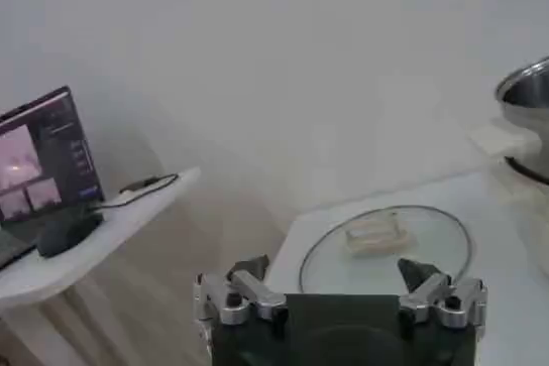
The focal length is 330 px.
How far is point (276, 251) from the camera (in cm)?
92.1
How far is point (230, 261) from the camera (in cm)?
97.9
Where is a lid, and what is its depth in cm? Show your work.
Position in the image: (415, 232)
Opposite edges: (311, 250), (471, 250)
Size in pixels = 471 - 311 = 160 px
True size ≈ 29.1 cm
Distance from the camera = focal length × true size / size in pixels = 330 × 29.1 / 160 = 60.0 cm
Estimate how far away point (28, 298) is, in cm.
40.9
